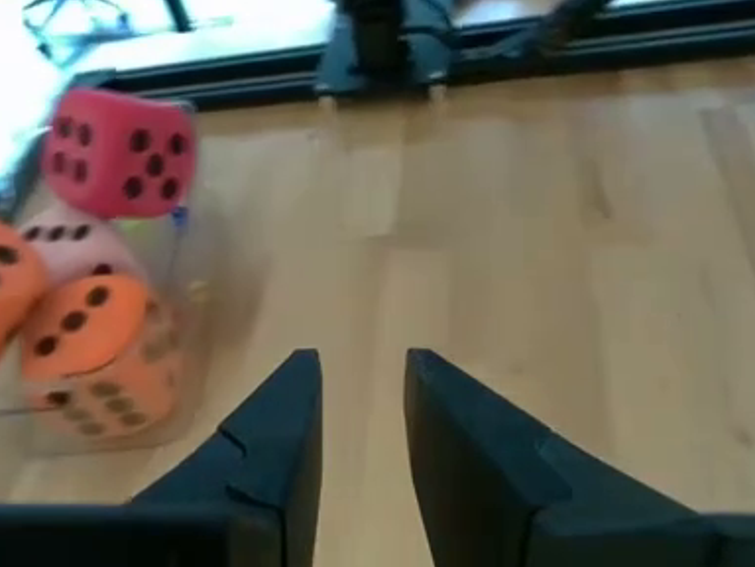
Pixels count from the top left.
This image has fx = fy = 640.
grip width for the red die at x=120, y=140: 4.2 in
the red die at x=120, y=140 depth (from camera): 17.1 in
